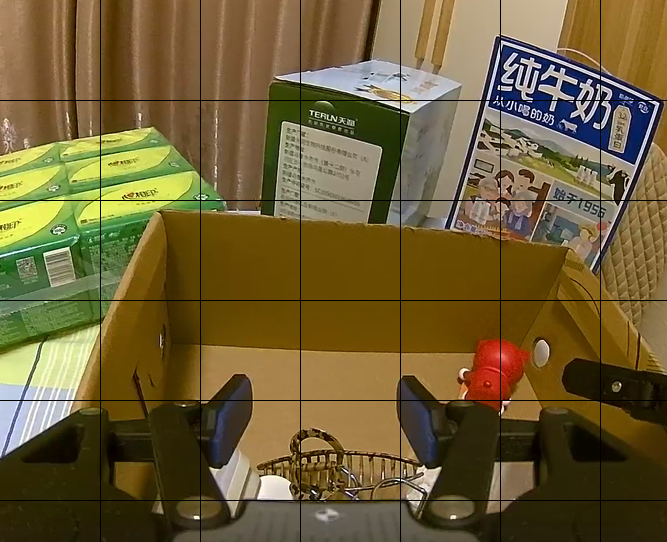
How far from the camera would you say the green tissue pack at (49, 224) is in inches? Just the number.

11.8

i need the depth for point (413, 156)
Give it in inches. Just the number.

14.6

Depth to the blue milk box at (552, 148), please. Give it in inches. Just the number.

18.6

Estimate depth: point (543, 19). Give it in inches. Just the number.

20.5

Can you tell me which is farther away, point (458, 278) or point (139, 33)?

point (139, 33)

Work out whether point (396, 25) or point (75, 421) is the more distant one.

point (396, 25)

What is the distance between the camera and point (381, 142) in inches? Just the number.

13.0

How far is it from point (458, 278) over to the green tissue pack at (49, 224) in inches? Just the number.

13.3

